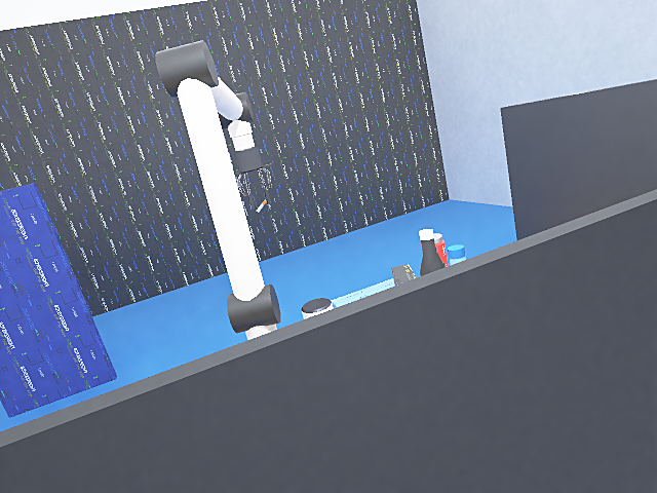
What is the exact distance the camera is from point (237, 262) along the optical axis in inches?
33.67

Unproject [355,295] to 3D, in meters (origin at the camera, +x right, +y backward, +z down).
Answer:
(0.072, -1.113, 0.128)

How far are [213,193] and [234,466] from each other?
0.63m

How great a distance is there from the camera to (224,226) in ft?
2.77

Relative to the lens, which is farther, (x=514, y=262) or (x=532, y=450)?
(x=532, y=450)

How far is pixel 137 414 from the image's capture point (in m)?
0.26

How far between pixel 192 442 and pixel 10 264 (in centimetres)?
263.3

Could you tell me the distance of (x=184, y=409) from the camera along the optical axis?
270 millimetres

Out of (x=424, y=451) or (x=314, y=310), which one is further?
(x=314, y=310)

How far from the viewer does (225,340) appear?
277.3cm

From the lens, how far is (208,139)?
823 mm

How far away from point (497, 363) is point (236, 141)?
1.06m

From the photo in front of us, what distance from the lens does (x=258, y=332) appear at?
0.88 metres

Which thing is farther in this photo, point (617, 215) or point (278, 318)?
point (278, 318)

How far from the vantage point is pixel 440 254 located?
1.14m

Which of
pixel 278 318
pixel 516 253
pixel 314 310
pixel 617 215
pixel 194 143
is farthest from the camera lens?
pixel 314 310

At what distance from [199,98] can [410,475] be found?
73.6 cm

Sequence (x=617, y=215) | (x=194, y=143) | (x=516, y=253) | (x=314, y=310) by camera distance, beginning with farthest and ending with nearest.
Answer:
1. (x=314, y=310)
2. (x=194, y=143)
3. (x=617, y=215)
4. (x=516, y=253)

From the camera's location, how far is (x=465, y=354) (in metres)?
0.34

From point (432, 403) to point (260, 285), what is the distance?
0.59 meters

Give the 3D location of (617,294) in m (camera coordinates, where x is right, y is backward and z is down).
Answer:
(0.258, -0.378, 0.043)

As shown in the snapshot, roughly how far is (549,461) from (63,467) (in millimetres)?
392

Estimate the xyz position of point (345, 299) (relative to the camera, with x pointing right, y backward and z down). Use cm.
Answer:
(4.4, -110.3, 13.8)
